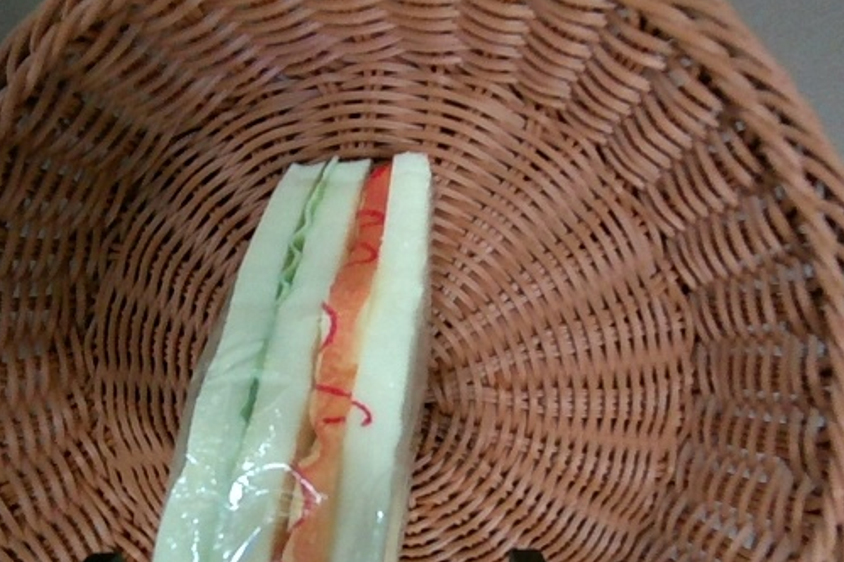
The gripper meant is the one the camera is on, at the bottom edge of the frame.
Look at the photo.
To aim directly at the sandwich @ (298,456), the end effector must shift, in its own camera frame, up.
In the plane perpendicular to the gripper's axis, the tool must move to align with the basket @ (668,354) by 102 millimetres right and 39 millimetres up.
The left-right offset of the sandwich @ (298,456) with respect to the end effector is 11 millimetres left.
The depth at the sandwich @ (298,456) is 148 millimetres.
